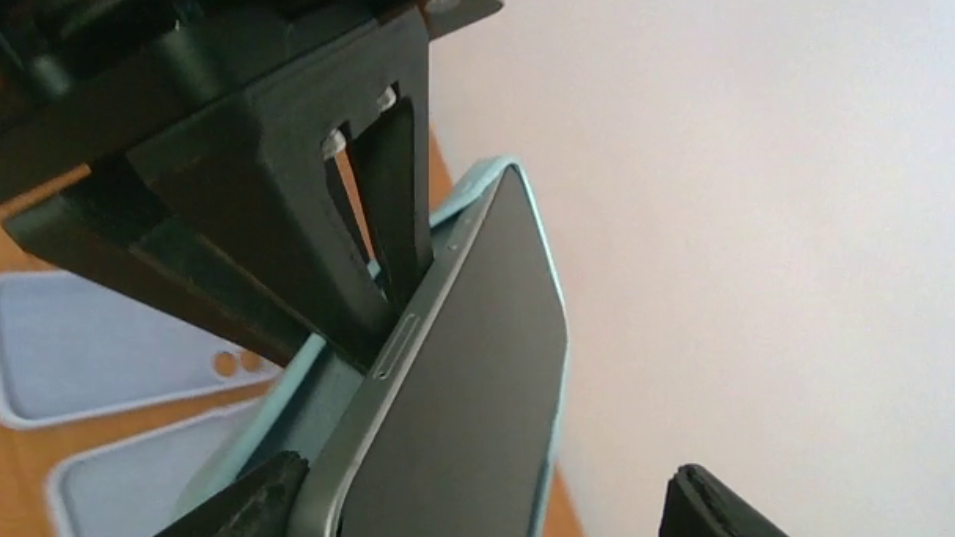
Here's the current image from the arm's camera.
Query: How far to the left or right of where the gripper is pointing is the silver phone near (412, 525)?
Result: The left/right displacement of the silver phone near (412, 525) relative to the tool tip is 0.5 in left.
